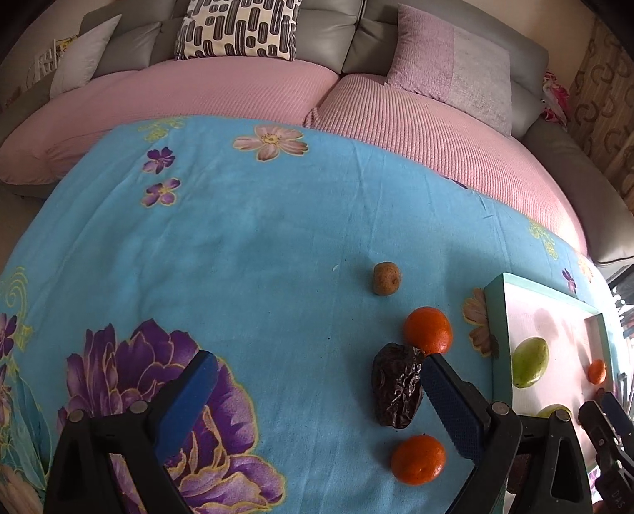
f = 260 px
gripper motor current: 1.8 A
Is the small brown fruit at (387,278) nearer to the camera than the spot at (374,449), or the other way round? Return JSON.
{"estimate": "spot at (374,449)"}
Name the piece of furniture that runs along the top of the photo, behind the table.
a grey sofa
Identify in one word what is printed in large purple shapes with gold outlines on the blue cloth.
flower
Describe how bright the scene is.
fairly well lit
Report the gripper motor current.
1.8 A
